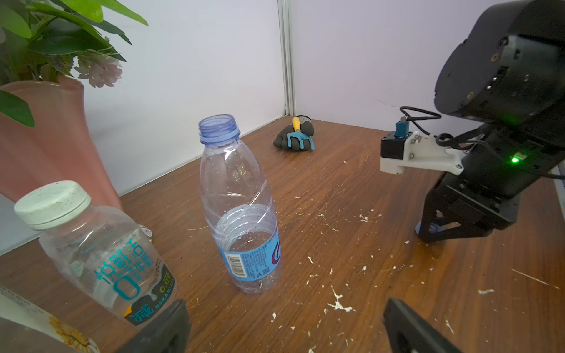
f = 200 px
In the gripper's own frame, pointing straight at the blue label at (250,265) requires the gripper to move down.
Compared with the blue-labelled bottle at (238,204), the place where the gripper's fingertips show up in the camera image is lower.
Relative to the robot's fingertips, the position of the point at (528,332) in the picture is lower.
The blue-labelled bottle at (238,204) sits 9.7 cm from the gripper's fingertips.
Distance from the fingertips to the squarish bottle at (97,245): 18.1 cm.
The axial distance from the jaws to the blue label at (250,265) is 9.2 cm.
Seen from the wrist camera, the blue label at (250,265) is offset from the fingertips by 3.4 cm left.
